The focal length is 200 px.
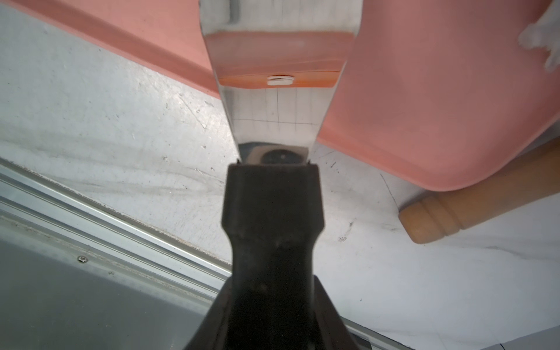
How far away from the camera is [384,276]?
21.7 centimetres

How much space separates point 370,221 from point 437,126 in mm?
87

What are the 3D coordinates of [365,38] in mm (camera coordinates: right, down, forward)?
(51, -70, 108)

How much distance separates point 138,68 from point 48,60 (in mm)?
56

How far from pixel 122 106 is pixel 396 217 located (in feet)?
0.755

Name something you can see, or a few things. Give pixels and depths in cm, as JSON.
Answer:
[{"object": "wooden rolling pin", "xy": [454, 212], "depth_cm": 13.7}]

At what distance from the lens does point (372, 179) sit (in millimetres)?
155

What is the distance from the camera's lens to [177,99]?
5.12 inches

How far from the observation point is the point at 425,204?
0.490ft

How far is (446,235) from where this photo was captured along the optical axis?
144 mm

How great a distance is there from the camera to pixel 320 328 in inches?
2.57

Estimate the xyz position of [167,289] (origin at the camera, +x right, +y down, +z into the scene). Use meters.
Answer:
(-0.133, 0.134, 0.246)

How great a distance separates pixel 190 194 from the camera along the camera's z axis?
0.171 metres

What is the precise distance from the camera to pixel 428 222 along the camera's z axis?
144mm

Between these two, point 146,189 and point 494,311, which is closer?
point 146,189

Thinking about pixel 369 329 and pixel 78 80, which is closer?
pixel 78 80

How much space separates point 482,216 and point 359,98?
0.379 ft

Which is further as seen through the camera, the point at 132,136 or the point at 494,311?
the point at 494,311
